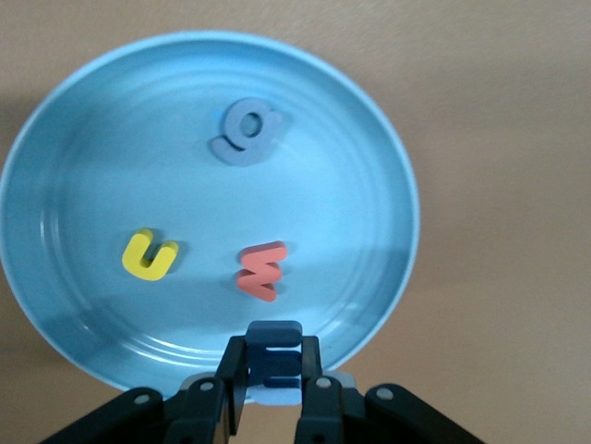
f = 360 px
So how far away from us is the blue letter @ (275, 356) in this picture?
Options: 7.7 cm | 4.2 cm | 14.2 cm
14.2 cm
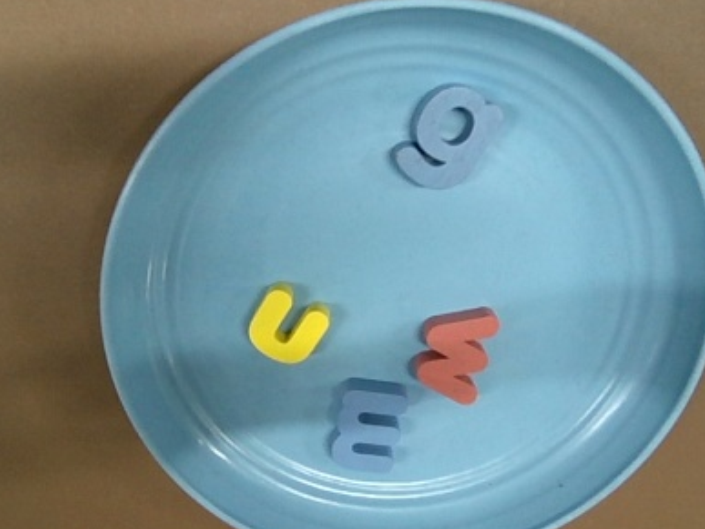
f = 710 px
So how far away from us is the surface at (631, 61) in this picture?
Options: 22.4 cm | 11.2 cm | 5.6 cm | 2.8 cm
22.4 cm
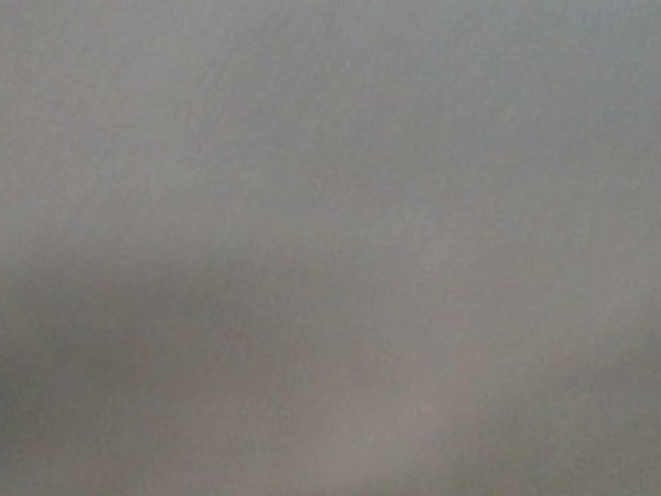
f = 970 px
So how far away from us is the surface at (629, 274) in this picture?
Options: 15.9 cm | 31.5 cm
15.9 cm
